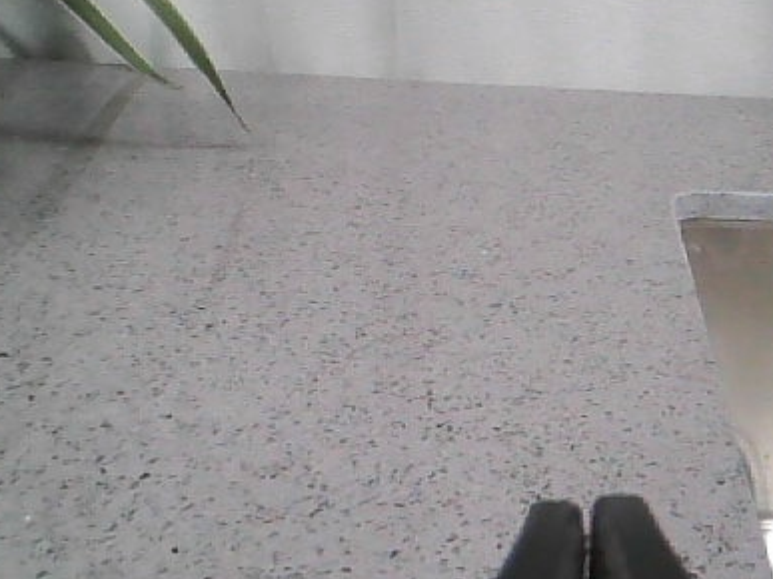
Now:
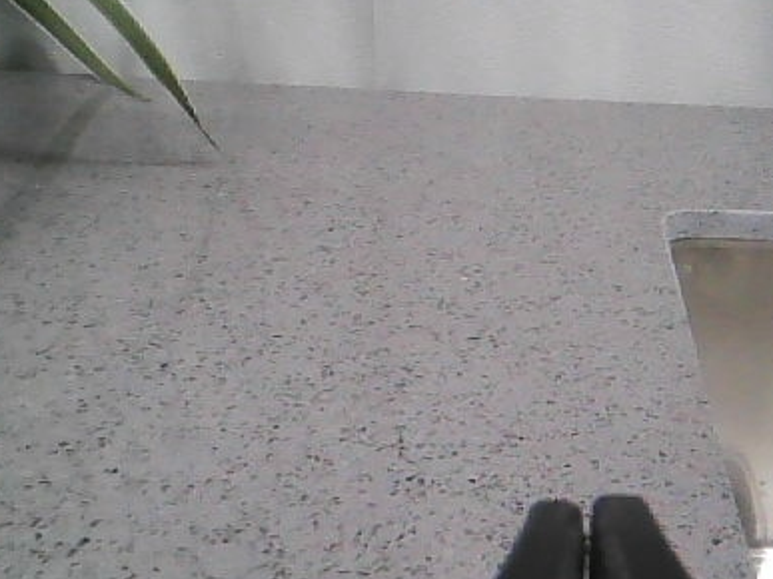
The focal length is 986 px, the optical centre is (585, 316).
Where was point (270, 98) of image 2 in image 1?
[296, 88]
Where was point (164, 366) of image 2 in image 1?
[209, 327]
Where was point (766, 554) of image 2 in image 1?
[770, 525]
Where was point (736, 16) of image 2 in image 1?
[743, 10]
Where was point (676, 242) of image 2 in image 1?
[685, 221]
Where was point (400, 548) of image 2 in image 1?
[432, 484]
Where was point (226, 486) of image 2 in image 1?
[271, 430]
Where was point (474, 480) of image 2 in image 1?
[498, 427]
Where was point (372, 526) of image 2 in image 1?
[406, 465]
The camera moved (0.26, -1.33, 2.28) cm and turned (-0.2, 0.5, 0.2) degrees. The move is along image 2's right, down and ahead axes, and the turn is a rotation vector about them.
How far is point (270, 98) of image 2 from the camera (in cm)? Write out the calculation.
In image 1: (296, 88)
Lens distortion: small
Without the rotation = (296, 88) rotated by (0.2, -0.5, -0.2) degrees = (286, 85)
Disparity in x = 286 − 270 = 16 px
Pixels from centre = 286 − 585 = -299 px
Depth = (focal length × move right − pixels from centre × move ahead) ÷ disparity = (986 × 0.26 − (-299) × 2.28) ÷ 16 = (256.36 − (-681.72)) ÷ 16 = 938.08 ÷ 16 = 58.6 cm
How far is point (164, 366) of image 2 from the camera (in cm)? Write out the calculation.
In image 1: (209, 327)
Lens distortion: small
Without the rotation = (209, 327) rotated by (0.2, -0.5, -0.2) degrees = (199, 325)
Disparity in y = 325 − 366 = -41 px
Pixels from centre = 325 − 316 = 9 px
Depth = (focal length × move down − pixels from centre × move ahead) ÷ disparity = (986 × (-1.33) − 9 × 2.28) ÷ (-41) = (-1311.38 − 20.52) ÷ (-41) = -1331.9 ÷ (-41) = 32.5 cm
